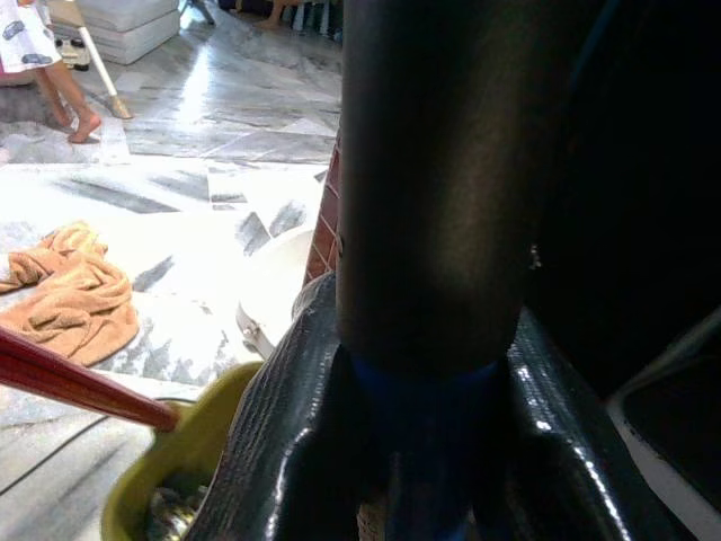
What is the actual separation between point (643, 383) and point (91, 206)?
1498 mm

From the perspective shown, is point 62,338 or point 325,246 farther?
point 62,338

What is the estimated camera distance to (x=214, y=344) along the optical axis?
1.10 meters

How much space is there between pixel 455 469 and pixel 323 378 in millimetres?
25

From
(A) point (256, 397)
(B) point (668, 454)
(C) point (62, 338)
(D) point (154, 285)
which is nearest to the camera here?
(A) point (256, 397)

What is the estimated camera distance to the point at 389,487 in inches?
2.69

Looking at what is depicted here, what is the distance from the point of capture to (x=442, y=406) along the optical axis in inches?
2.40

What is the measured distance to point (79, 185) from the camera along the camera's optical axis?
1468mm

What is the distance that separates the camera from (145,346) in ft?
3.45

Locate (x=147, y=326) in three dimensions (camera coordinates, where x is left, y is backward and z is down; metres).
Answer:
(0.514, -1.098, 0.151)

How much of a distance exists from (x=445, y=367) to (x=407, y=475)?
0.02 metres

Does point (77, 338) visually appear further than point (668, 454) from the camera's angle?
Yes

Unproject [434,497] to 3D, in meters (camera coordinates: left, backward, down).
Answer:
(-0.011, -0.069, 0.035)

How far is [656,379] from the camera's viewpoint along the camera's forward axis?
817 mm

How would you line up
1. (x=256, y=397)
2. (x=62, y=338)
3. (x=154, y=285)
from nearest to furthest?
(x=256, y=397)
(x=62, y=338)
(x=154, y=285)

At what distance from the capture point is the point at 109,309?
3.558 feet

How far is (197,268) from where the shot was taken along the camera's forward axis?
4.229 feet

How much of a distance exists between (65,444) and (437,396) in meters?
1.02

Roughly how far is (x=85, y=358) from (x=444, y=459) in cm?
111.5

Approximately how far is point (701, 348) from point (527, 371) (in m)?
1.02

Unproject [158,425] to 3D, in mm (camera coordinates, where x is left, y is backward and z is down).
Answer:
(206, -463, 164)

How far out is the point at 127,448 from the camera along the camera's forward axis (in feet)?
2.86

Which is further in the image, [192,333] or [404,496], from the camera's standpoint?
[192,333]
